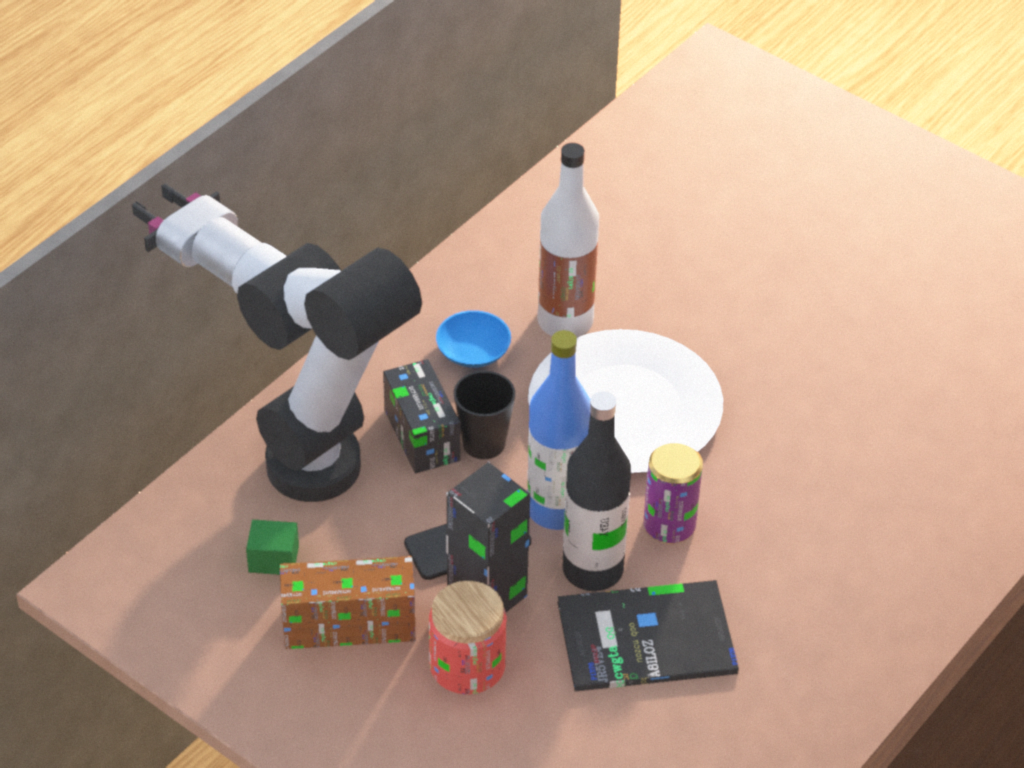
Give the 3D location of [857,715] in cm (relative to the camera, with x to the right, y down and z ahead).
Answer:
(40.4, 38.7, 281.2)

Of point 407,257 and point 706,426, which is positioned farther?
point 407,257

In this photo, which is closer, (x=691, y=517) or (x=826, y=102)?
(x=691, y=517)

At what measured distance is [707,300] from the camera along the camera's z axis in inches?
129.17

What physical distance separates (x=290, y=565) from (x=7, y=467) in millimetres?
463

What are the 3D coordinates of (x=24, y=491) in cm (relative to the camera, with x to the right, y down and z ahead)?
(-63.5, 14.0, 313.3)

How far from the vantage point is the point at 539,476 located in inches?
115.67

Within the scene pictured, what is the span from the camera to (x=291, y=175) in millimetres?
3285

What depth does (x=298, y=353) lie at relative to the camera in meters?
3.527

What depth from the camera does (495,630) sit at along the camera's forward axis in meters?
2.759

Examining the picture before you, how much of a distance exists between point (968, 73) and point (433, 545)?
245.6cm

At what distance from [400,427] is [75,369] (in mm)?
427

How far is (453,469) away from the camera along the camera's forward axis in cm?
306.4

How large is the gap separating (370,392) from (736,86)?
0.820 meters

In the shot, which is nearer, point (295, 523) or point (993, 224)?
point (295, 523)

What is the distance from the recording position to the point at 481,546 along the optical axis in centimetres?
279.1

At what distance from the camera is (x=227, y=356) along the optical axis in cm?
337.4
